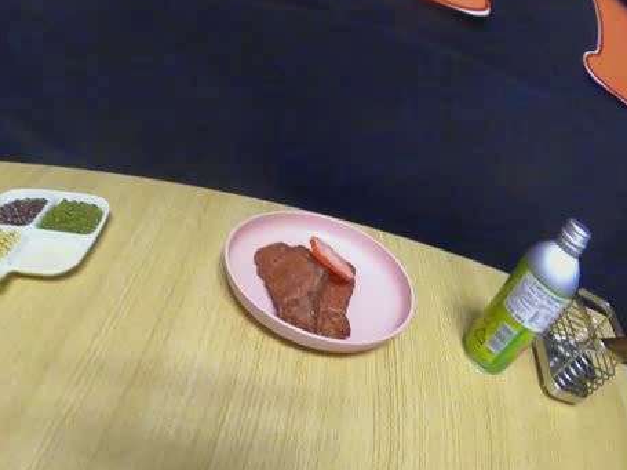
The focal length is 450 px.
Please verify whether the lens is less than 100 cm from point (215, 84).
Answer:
Yes
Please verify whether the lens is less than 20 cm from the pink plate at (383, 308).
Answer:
No
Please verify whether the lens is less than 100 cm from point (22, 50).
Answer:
Yes
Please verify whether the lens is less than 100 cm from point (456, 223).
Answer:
Yes
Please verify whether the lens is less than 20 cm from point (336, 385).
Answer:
No
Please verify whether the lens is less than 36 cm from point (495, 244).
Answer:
No
